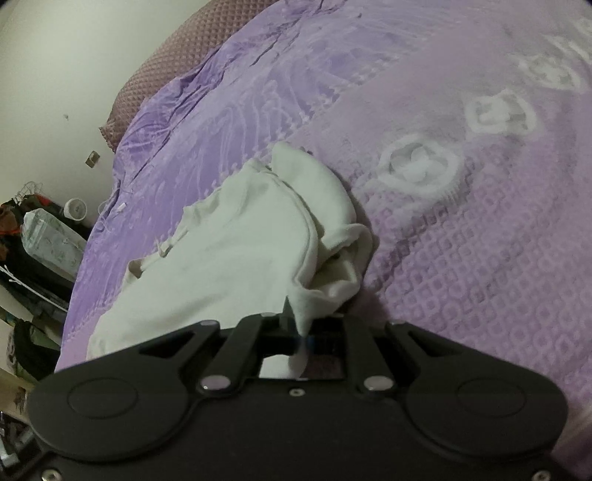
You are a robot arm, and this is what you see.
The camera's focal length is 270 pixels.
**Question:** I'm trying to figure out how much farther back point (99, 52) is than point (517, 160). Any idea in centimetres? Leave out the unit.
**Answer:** 123.4

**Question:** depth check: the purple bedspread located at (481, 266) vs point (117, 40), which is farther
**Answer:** point (117, 40)

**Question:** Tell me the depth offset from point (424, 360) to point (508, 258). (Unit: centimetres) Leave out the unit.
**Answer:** 5.1

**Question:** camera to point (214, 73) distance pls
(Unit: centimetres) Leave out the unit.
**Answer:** 124.0

